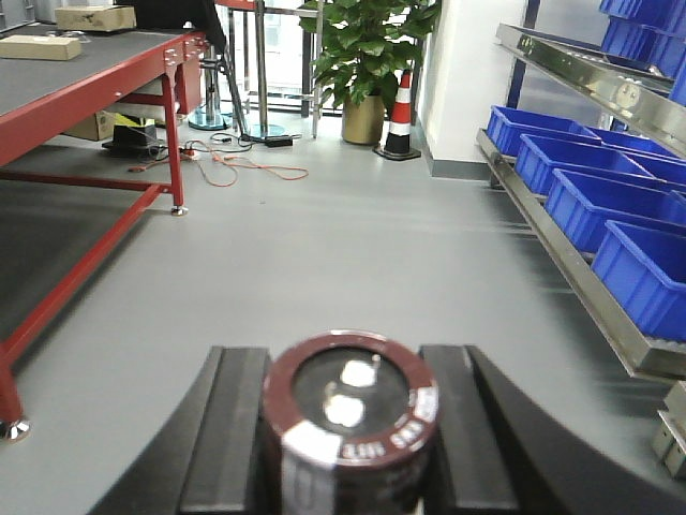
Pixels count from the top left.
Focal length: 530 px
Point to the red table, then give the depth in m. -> [97, 103], 1.65m
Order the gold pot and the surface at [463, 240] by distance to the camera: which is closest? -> surface at [463, 240]
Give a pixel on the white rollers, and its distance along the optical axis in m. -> No white rollers in view
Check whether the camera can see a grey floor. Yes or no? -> Yes
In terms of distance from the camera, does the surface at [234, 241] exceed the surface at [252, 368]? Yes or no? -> Yes
